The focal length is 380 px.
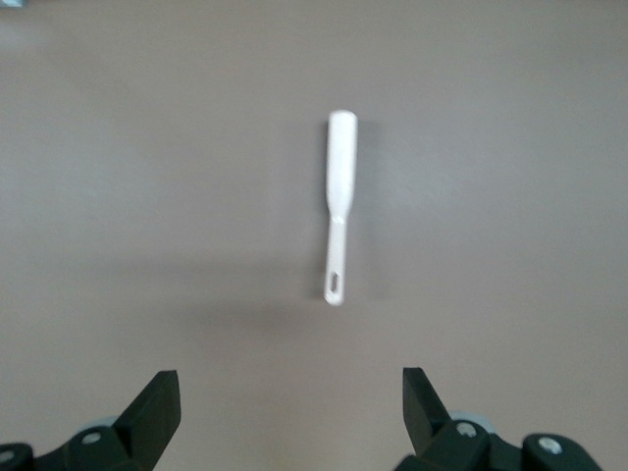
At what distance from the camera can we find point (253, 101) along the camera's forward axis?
59.7 cm

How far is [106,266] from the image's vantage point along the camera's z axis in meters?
0.628

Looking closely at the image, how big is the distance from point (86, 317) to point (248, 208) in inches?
13.14

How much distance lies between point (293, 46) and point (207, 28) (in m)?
0.140

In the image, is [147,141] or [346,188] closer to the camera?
[346,188]

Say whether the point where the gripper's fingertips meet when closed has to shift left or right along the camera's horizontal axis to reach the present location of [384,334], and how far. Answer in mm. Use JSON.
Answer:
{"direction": "right", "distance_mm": 120}

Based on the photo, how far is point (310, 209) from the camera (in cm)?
60.3

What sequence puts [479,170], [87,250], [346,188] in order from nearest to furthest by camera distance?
1. [346,188]
2. [479,170]
3. [87,250]

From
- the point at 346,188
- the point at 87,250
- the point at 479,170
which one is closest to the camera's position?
the point at 346,188

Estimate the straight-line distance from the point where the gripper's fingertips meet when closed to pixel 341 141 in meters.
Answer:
0.430

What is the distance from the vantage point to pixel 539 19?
1.853ft

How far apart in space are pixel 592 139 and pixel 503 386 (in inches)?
16.00

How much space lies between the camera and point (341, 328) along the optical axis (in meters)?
0.613

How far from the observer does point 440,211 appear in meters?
0.592

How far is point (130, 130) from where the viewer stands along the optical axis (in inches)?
24.05

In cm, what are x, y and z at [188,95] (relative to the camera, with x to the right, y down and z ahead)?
(-20.3, -22.5, 60.2)

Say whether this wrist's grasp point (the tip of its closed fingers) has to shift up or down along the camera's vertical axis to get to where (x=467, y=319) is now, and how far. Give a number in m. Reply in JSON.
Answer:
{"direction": "down", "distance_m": 0.071}

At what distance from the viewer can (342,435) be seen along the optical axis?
62.5 cm

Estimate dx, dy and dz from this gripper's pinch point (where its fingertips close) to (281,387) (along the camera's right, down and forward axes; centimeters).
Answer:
(-4.7, 18.8, 46.2)

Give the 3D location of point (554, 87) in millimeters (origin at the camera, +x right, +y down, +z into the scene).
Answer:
(362, -226, 570)

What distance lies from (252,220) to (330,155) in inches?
6.42

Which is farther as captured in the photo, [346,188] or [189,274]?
[189,274]

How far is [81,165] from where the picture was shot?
619 mm

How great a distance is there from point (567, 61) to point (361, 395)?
609 mm

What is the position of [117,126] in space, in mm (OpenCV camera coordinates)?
(-323, -180, 612)

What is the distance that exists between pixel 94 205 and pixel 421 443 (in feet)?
2.122

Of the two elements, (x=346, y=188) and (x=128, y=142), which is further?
(x=128, y=142)
